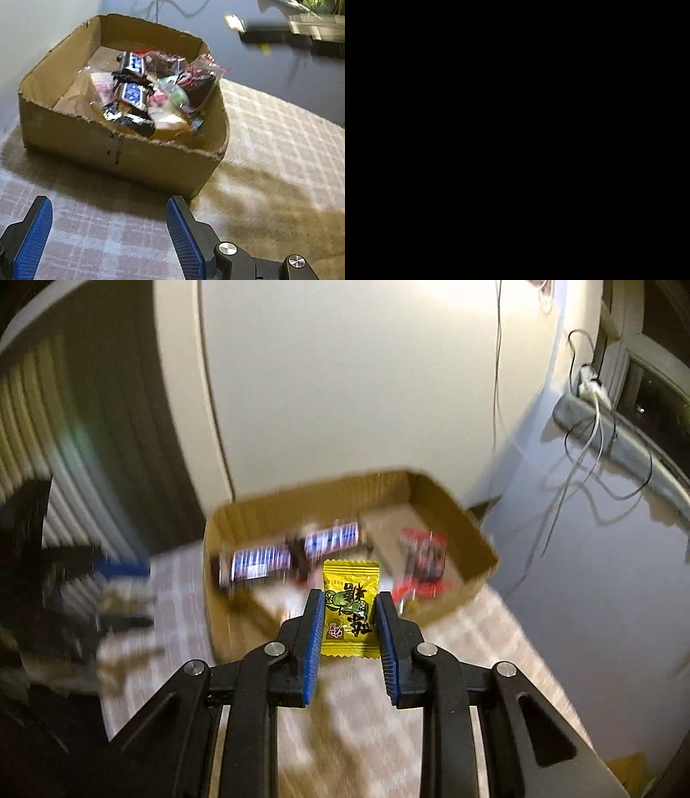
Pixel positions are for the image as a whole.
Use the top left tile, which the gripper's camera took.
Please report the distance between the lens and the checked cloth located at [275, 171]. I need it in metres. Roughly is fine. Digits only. 0.29
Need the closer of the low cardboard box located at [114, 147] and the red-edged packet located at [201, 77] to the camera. low cardboard box
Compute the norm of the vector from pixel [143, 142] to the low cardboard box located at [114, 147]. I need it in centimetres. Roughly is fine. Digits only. 2
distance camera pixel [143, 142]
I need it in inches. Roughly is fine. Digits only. 6
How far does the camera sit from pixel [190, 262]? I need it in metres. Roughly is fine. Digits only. 0.08
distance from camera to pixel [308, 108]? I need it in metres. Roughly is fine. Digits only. 0.95
